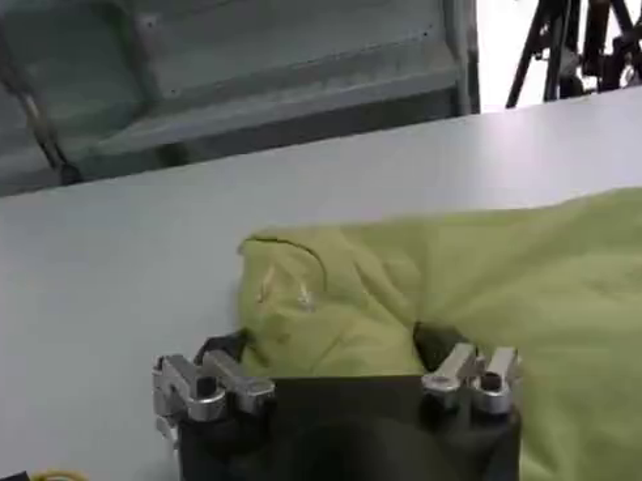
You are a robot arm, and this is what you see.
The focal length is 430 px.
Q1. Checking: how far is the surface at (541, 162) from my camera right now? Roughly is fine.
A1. Roughly 35 centimetres from the viewpoint.

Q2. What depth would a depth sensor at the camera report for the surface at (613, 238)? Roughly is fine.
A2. About 24 centimetres from the camera.

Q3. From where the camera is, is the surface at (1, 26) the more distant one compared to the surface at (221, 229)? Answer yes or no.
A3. yes

